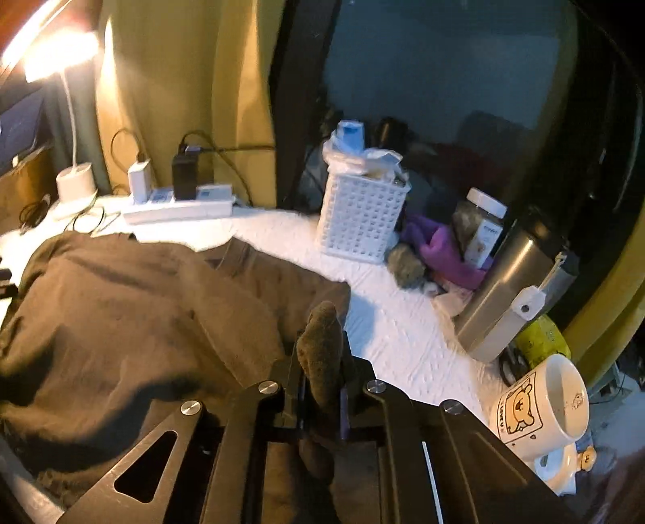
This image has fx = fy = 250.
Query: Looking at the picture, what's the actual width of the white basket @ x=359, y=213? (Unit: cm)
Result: approximately 9.1 cm
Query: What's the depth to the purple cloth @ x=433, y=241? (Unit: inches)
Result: approximately 11.5 in
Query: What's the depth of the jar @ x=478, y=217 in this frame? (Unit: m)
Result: approximately 0.291 m
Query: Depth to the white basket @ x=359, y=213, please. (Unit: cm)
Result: approximately 28.8 cm
